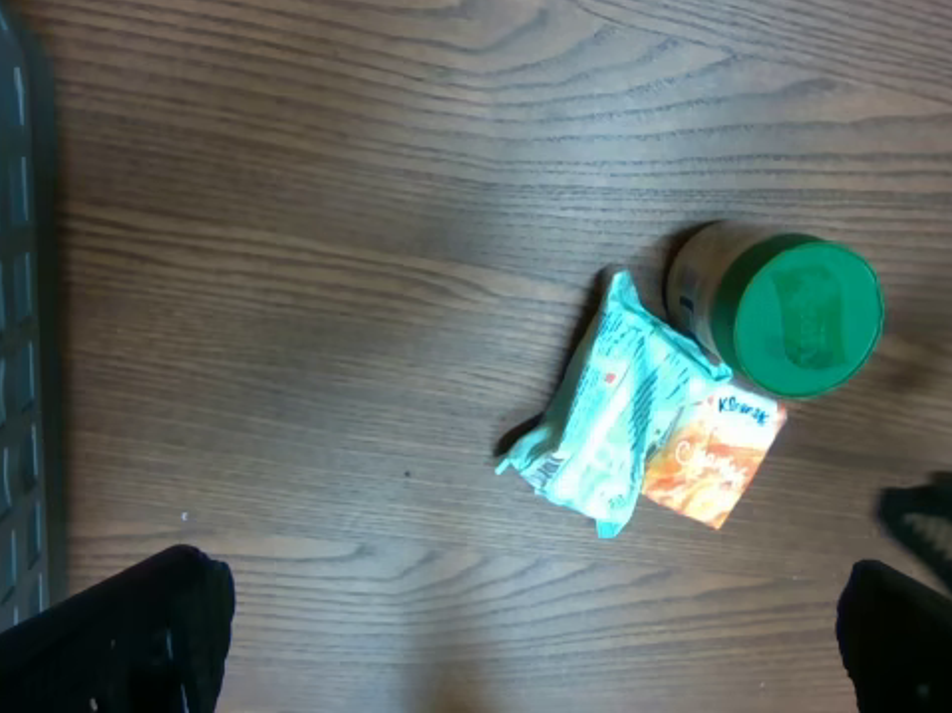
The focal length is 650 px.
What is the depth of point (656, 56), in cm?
30.1
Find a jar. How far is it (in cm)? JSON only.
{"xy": [776, 298], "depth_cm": 25.4}
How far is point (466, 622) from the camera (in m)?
0.380
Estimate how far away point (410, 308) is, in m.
0.322
